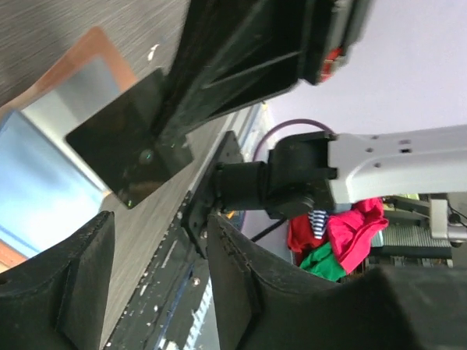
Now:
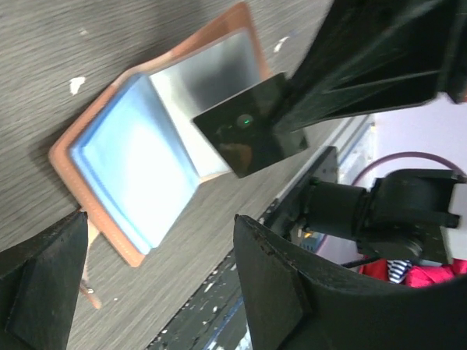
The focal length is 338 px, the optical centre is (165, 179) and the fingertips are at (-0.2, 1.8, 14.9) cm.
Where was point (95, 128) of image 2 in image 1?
out of view
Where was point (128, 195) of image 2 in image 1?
[29, 227]
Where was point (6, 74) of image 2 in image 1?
out of view
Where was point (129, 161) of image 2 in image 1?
[21, 194]
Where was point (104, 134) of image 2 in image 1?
out of view
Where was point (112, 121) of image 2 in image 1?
out of view
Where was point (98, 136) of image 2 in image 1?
out of view
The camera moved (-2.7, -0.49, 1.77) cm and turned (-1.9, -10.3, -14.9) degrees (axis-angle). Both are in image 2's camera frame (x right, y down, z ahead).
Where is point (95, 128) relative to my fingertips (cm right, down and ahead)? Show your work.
Match in image 1: out of view, so can't triangulate
Depth by eye ≈ 17.4 cm
Right of the camera = (x - centre x) · depth / focal length = (95 - 165) · 17.4 / 338 = -3.6 cm
Down from the camera = (y - centre y) · depth / focal length = (128 - 179) · 17.4 / 338 = -2.6 cm
Offset = (right, down, depth) - fingertips = (-3.6, -2.6, 17.4) - (-0.2, 1.8, 14.9) = (-3.4, -4.4, 2.5) cm
Is that point where the fingertips would close? no
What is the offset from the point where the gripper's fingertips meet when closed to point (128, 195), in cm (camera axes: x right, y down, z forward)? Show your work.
Match in image 1: (29, 227)
Lens distortion: small
Without the rotation = (29, 227) rotated by (1.9, 10.3, 14.9) degrees = (89, 187)
Shift in x = 89 - 128 = -39 px
Pixels from centre = 89 - 165 = -76 px
Depth = (focal length · move right - pixels from centre · move ahead) / shift = (338 · (-2.7) - (-76) · 1.77) / (-39) = (-912.6 - (-134.52)) / (-39) = -778.08 / (-39) = 20.0 cm
Right of the camera = (x - centre x) · depth / focal length = (128 - 165) · 20.0 / 338 = -2.2 cm
Down from the camera = (y - centre y) · depth / focal length = (195 - 179) · 20.0 / 338 = 0.9 cm
Offset = (right, down, depth) - fingertips = (-2.2, 0.9, 20.0) - (-0.2, 1.8, 14.9) = (-2.0, -0.9, 5.1) cm
Is that point where the fingertips would close? no
